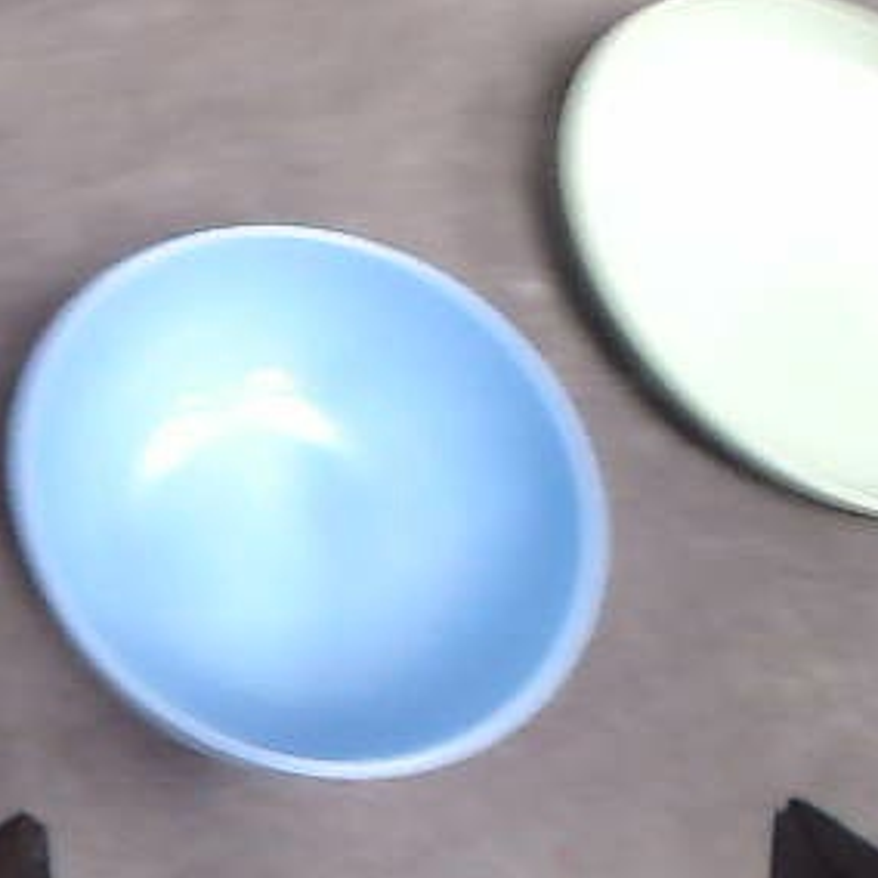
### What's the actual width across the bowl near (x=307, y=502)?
roughly 14.2 cm

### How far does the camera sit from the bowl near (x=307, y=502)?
The depth is 37.1 cm.

